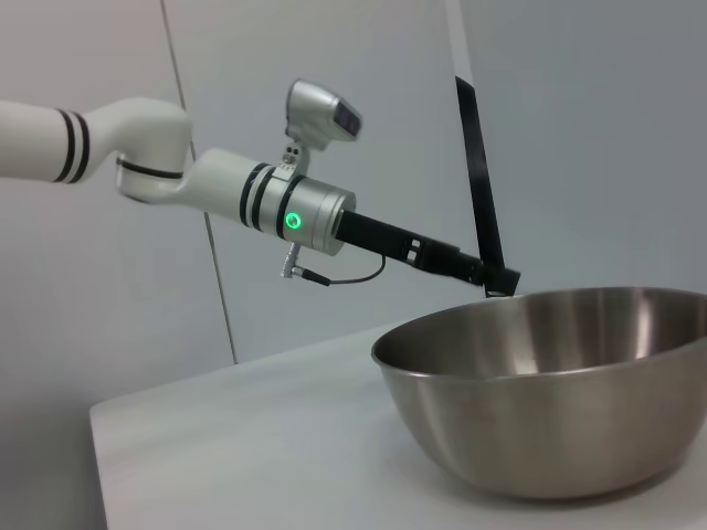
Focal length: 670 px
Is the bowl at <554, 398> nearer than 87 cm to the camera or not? yes
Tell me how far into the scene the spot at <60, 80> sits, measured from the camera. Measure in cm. approximately 74.8 cm
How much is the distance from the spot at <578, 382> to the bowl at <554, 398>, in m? approximately 0.016 m
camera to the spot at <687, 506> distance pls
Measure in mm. approximately 392 mm
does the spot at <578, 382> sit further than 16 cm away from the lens yes
